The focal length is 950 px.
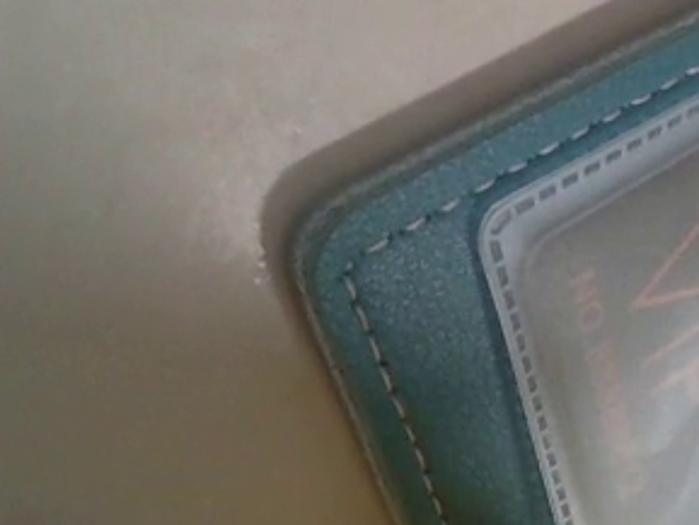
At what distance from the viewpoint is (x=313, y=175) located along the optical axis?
0.064 m

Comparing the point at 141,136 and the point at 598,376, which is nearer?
the point at 141,136

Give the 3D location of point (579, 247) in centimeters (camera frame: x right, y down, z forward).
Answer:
(1.9, -0.1, 7.5)

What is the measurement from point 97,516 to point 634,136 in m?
0.048

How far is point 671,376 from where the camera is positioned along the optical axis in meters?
0.085

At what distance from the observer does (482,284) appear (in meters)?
0.072

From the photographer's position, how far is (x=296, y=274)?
0.216 feet

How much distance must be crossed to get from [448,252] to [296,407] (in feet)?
0.051

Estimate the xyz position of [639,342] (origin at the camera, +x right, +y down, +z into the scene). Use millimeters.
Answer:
(26, 7, 82)

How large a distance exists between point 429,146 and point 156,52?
2.0cm

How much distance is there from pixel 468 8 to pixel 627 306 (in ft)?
0.100

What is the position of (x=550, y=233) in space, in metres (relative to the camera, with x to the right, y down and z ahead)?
(0.016, -0.002, 0.073)

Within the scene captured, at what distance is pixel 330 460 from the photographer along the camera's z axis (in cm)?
7.4

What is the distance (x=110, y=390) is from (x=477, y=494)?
0.032m

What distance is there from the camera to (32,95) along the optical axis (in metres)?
0.055

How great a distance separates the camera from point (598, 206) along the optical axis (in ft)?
0.245

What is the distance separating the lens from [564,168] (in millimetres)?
71

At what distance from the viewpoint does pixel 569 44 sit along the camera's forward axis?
7.0 cm

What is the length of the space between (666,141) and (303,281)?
3.2 centimetres

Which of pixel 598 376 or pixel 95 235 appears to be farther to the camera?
pixel 598 376
